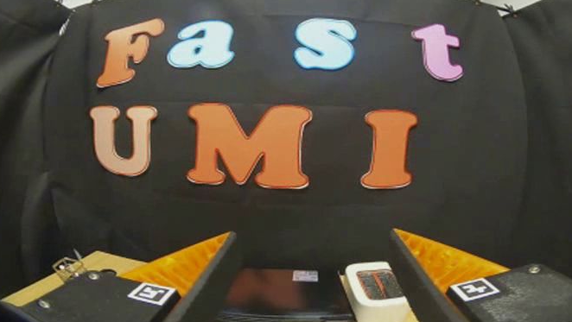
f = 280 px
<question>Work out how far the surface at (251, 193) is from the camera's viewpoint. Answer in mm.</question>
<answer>~780 mm.</answer>
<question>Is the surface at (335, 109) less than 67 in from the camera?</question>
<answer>Yes.</answer>
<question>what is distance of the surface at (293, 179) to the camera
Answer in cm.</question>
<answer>~76.6 cm.</answer>
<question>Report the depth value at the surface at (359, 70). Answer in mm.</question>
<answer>~731 mm.</answer>
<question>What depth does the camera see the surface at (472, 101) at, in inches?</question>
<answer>~28.1 in.</answer>
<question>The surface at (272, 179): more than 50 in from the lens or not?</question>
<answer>No.</answer>
